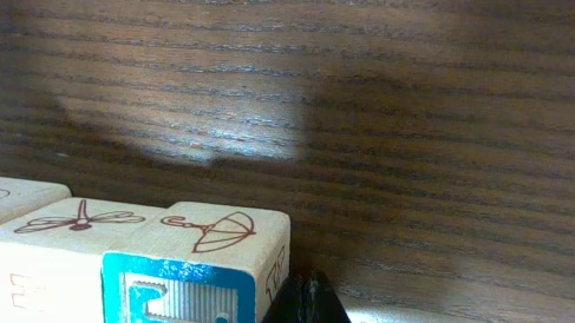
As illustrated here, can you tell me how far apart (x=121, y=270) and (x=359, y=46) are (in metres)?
0.066

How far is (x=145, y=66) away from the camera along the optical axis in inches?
3.70

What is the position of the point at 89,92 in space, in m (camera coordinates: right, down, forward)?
(-0.050, -0.018, 0.098)

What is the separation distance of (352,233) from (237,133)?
37 millimetres

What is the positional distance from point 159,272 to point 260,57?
51 millimetres

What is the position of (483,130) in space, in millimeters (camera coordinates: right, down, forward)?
(42, -7, 81)

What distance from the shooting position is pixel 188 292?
0.071 meters

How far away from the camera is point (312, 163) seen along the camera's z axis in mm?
90

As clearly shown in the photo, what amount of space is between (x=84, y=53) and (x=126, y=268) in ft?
0.186

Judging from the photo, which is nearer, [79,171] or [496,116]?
[496,116]

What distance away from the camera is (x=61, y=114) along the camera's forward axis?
0.332 feet

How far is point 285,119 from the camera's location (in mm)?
90

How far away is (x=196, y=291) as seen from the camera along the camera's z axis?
7.1 cm

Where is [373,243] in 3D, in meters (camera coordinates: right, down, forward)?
(0.021, 0.020, 0.091)

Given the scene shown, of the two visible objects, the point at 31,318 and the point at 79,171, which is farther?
the point at 79,171

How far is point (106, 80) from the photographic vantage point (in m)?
0.097

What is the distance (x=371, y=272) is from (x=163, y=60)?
0.072m

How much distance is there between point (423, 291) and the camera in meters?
0.091

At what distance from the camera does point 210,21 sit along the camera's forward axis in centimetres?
8.9

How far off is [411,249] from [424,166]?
0.020 metres
